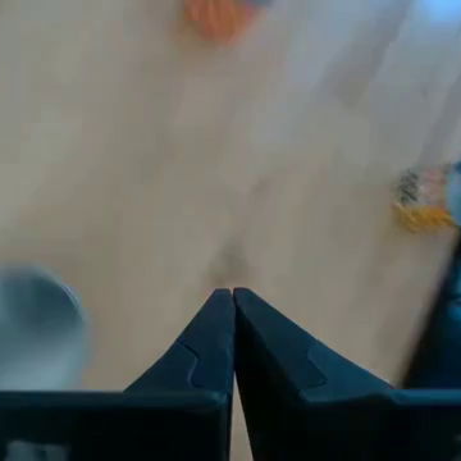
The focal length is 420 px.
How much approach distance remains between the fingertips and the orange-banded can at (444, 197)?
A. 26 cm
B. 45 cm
A. 26 cm
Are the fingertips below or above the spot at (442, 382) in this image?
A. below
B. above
B. above
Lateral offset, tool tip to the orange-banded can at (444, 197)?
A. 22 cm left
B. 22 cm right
B. 22 cm right
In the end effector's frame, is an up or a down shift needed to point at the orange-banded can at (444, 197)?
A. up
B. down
B. down
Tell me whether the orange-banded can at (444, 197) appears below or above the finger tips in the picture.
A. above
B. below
A. above
